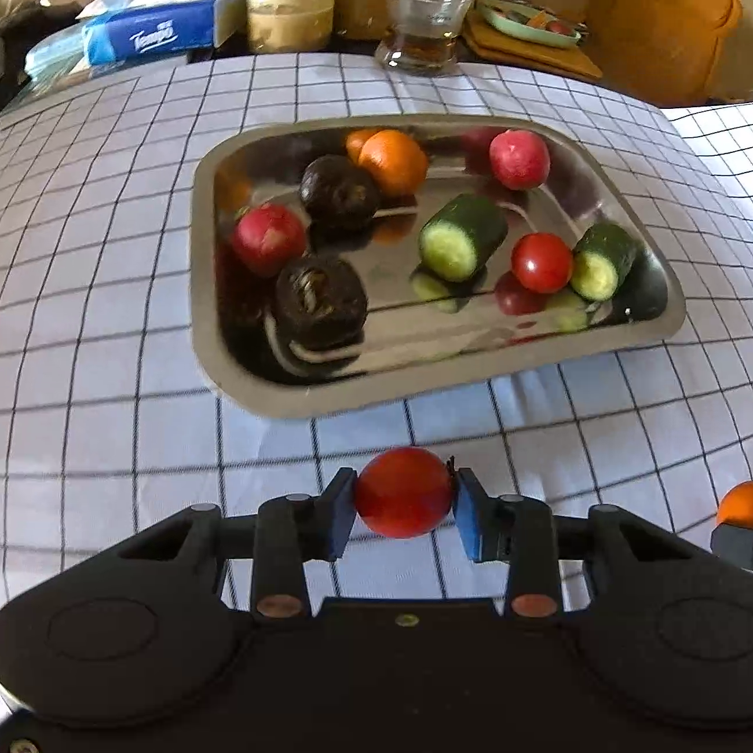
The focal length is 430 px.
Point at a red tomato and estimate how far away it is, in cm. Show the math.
Pixel: (405, 485)
Edges: (404, 448), (404, 537)
Apparent span = 537 - 448 = 89 px
Actual span ≈ 3.0 cm
Distance from the camera = focal length * actual span / apparent span = 430 * 3.0 / 89 = 14.5 cm
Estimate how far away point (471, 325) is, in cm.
21.5
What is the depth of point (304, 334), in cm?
18.0
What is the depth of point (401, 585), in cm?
15.6
